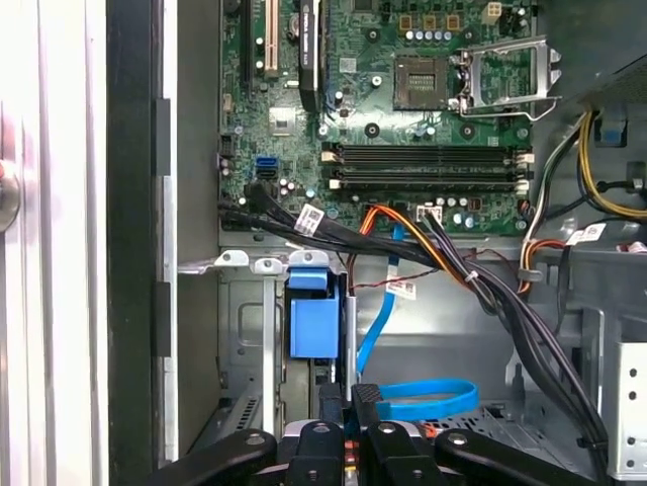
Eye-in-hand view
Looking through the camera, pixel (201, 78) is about 265 mm away.
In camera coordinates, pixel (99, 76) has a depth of 338 mm.
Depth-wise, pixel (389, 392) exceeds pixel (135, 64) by 58 mm.
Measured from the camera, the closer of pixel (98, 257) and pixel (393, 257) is pixel (393, 257).
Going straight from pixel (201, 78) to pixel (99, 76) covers 136 mm.
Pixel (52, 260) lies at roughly 342 mm from the camera.
